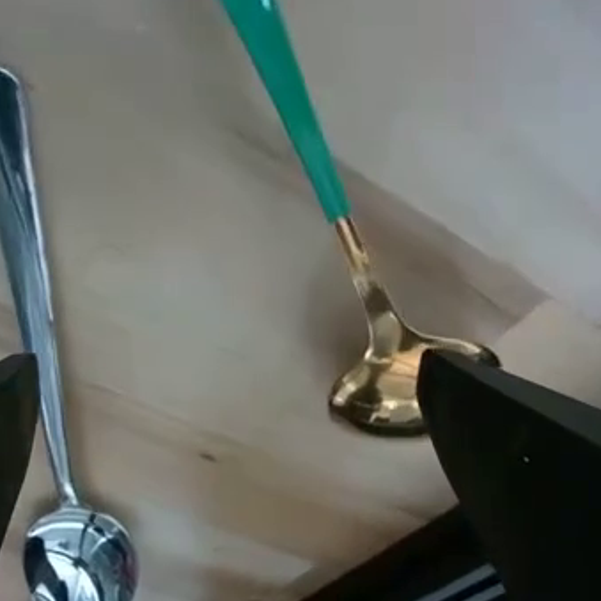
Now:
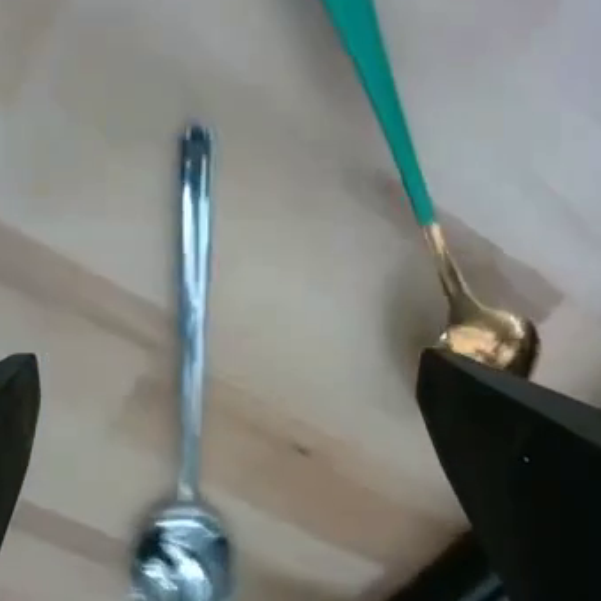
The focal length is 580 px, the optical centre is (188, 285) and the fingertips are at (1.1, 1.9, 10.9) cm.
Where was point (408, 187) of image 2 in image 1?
[312, 175]
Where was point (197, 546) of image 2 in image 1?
[85, 553]
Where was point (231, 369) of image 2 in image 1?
[107, 373]
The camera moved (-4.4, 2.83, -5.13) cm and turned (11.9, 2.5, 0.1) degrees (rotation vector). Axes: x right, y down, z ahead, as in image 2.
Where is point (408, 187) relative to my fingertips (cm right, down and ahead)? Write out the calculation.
Same point in image 1: (312, 175)
Lens distortion: small
Without the rotation = (312, 175) rotated by (-11.9, -2.5, -0.1) degrees = (284, 297)
Disparity in x = 284 - 408 = -124 px
Pixels from centre = 284 - 188 = 96 px
Depth = (focal length * move right - pixels from centre * move ahead) / disparity = (580 * (-4.4) - 96 * (-5.13)) / (-124) = (-2552 - (-492.48)) / (-124) = -2059.52 / (-124) = 16.6 cm
Right of the camera = (x - centre x) * depth / focal length = (408 - 188) * 16.6 / 580 = 6.3 cm
Down from the camera = (y - centre y) * depth / focal length = (187 - 285) * 16.6 / 580 = -2.8 cm
From the fingertips = (right, down, depth) - fingertips = (6.3, -2.8, 16.6) - (1.1, 1.9, 10.9) = (5.2, -4.7, 5.7) cm
Between the fingers? no
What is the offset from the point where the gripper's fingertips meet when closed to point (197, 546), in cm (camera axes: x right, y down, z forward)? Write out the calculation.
Same point in image 1: (85, 553)
Lens distortion: small
Without the rotation = (85, 553) rotated by (-11.9, -2.5, -0.1) degrees = (44, 721)
Disparity in y = 721 - 546 = 175 px
Pixels from centre = 721 - 285 = 436 px
Depth = (focal length * move down - pixels from centre * move ahead) / disparity = (580 * 2.83 - 436 * (-5.13)) / 175 = (1641.4 - (-2236.68)) / 175 = 3878.08 / 175 = 22.2 cm
Right of the camera = (x - centre x) * depth / focal length = (197 - 188) * 22.2 / 580 = 0.3 cm
Down from the camera = (y - centre y) * depth / focal length = (546 - 285) * 22.2 / 580 = 10.0 cm
From the fingertips = (right, down, depth) - fingertips = (0.3, 10.0, 22.2) - (1.1, 1.9, 10.9) = (-0.8, 8.1, 11.3) cm
Between the fingers? no
